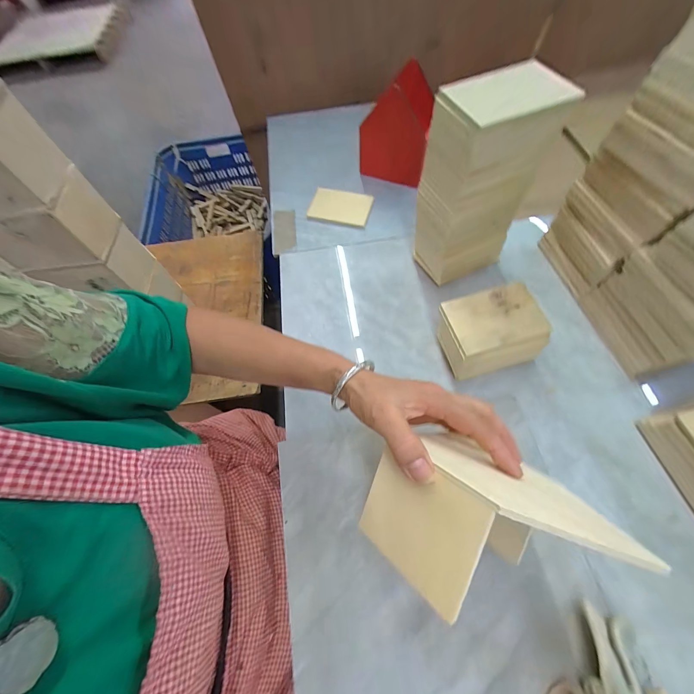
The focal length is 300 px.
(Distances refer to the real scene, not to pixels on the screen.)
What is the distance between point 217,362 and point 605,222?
48.5 centimetres

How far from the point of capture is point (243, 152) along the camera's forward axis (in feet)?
4.331

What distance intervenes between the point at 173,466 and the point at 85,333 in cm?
11.4

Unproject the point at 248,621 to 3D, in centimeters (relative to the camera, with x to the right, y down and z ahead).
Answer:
(-9.6, 26.5, 29.2)

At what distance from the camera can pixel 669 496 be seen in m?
0.331

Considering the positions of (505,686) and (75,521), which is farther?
(505,686)

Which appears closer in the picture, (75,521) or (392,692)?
(75,521)

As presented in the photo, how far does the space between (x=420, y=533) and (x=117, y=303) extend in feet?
0.957

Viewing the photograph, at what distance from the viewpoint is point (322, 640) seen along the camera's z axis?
0.286 meters

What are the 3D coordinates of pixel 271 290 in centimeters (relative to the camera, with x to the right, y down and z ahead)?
(-30.2, -22.4, 120.4)

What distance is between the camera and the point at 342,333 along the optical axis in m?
0.448

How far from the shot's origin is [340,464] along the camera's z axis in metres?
0.356

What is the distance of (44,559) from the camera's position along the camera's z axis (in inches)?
6.25

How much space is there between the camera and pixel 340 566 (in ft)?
1.022

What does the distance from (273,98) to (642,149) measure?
27.79 inches

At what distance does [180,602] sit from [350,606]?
17.5cm

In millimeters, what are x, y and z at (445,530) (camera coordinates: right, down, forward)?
(62, 115, 189)

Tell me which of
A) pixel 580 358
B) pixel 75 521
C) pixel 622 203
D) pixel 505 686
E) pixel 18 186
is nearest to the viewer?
pixel 75 521

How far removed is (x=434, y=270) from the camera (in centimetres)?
44.8

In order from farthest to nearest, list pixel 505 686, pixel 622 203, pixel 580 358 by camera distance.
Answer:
pixel 580 358
pixel 622 203
pixel 505 686

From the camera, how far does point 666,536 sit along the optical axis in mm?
313

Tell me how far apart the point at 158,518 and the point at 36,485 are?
2.86 inches
